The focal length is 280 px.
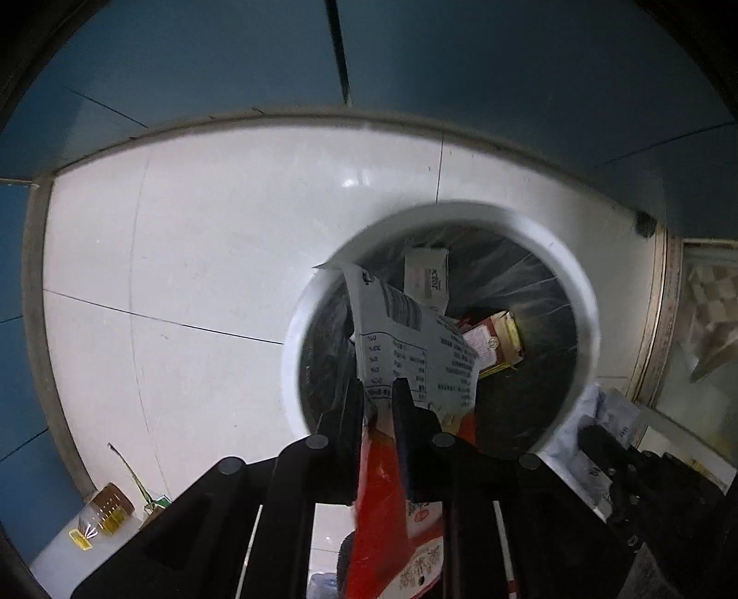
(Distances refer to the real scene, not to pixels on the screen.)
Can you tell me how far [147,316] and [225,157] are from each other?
13.22 inches

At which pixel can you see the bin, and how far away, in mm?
(531, 226), 173 mm

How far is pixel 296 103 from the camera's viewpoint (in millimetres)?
287

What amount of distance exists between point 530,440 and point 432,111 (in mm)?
379

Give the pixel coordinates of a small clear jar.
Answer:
(108,507)

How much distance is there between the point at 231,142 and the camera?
1.276 feet

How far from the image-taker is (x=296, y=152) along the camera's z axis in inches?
15.46

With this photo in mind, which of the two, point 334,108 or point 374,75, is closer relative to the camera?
point 374,75

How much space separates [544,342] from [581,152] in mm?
269

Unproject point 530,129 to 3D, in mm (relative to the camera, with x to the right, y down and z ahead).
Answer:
(198, -224, 250)

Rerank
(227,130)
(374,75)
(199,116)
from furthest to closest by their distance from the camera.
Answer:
(227,130) > (199,116) > (374,75)

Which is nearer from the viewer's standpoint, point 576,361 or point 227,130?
point 576,361

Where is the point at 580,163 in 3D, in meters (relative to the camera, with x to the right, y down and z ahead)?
(0.307, -0.216, 0.279)

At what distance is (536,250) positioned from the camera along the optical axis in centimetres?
18.4

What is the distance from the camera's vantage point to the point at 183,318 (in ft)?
1.399

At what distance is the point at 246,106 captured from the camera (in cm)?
28.7

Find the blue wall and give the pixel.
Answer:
(508, 69)

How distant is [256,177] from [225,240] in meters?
0.117

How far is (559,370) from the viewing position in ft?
0.669

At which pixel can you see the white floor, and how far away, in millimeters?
(184,258), 414 millimeters

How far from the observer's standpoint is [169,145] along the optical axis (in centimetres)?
38.6
